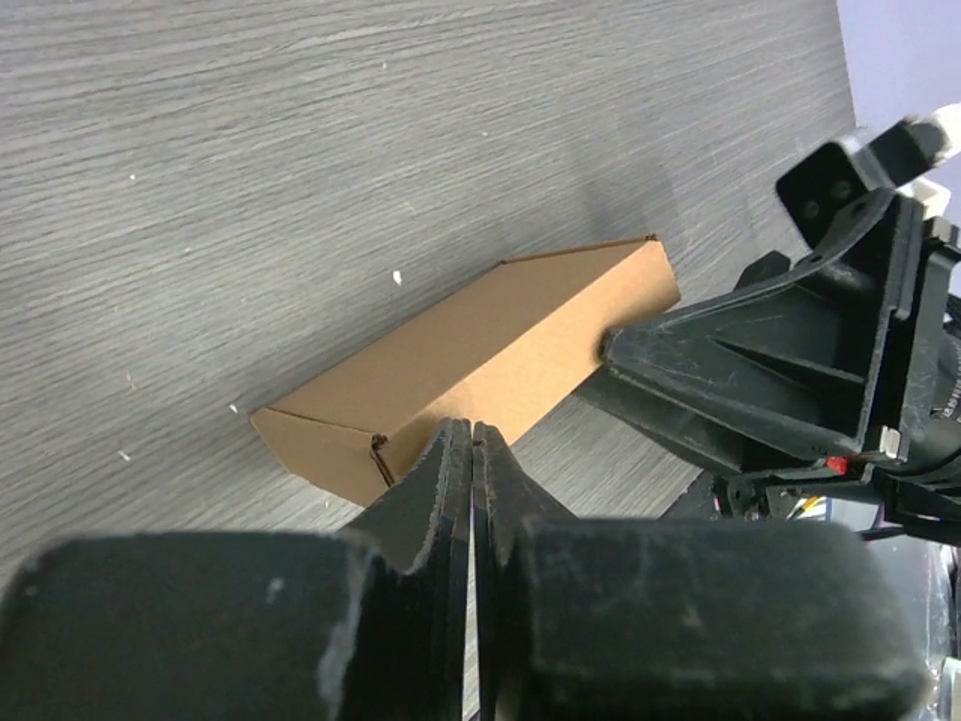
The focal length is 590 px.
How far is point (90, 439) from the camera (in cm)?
17.2
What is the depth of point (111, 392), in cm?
17.5
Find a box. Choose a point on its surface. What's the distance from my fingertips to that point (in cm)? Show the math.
Where the fingertips would meet: pixel (468, 436), depth ≈ 14.9 cm
Box: pixel (491, 356), depth ≈ 16.3 cm
Forward = object depth − fingertip depth = 16.3 − 14.9 = 1.4 cm
Right of the fingertips ≈ 0.6 cm
Down from the fingertips ≈ -2.0 cm
Straight-line distance = √(forward² + right² + down²) = √(1.4² + 0.6² + (-2.0)²) = 2.5 cm
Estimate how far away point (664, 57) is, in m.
0.350
